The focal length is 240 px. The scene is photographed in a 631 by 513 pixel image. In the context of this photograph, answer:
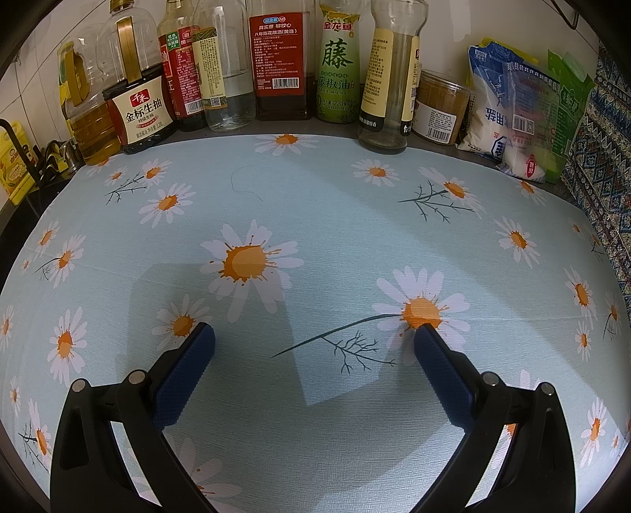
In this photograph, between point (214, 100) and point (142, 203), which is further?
point (214, 100)

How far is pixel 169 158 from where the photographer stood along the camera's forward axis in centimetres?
22.3

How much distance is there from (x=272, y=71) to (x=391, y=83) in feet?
0.452

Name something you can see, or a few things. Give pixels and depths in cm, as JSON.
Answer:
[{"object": "jar", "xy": [441, 106], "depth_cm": 20.0}, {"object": "daisy tablecloth", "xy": [315, 221], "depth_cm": 15.9}]

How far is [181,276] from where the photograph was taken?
134 mm

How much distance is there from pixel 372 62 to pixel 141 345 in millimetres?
268

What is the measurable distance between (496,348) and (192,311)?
17.6 cm

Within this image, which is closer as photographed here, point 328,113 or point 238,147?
point 238,147

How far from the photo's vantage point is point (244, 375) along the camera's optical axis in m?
0.102

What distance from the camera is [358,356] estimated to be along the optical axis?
0.108m

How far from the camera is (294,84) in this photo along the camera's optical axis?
0.222m

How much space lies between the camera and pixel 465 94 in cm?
18.4

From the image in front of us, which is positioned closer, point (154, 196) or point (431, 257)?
point (431, 257)

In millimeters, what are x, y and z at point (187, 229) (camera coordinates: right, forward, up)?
(-89, 156, 24)

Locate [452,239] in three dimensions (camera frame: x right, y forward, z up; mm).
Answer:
(99, 151, 16)

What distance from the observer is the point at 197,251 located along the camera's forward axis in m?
0.144

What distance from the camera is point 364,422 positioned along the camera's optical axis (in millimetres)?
90

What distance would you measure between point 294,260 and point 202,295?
57mm
